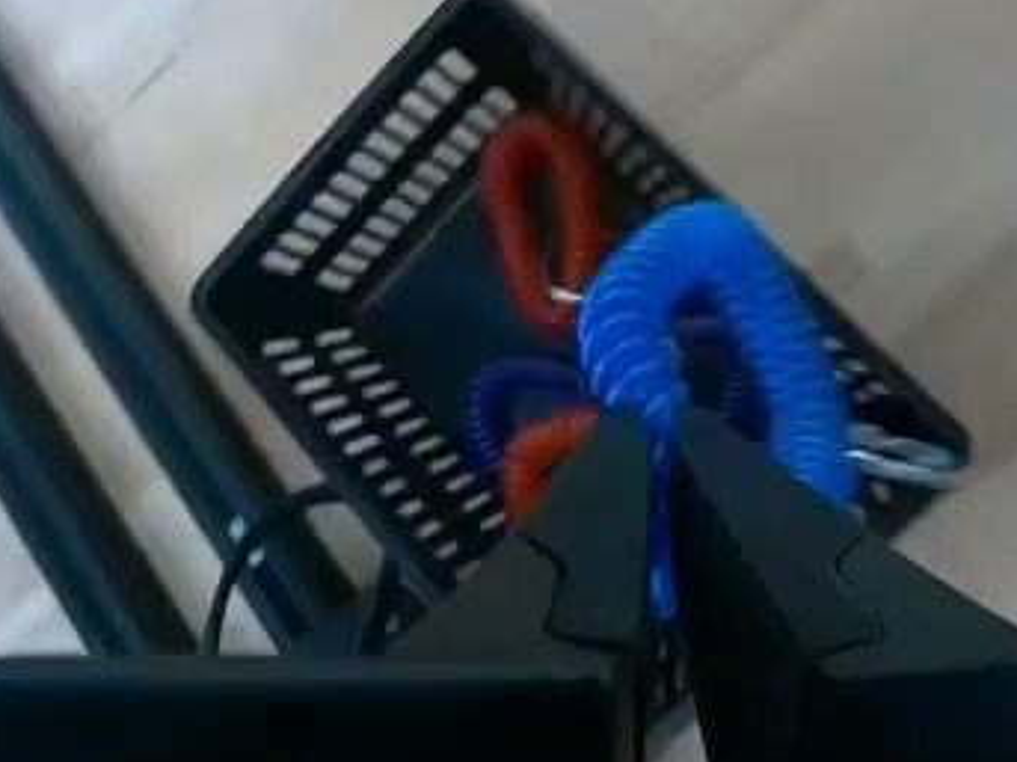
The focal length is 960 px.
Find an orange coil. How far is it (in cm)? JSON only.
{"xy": [535, 143], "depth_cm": 26.8}
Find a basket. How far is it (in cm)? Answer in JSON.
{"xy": [351, 300], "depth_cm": 28.4}
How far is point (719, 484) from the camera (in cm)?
8.3
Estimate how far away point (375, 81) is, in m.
0.234
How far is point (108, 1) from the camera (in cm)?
32.3
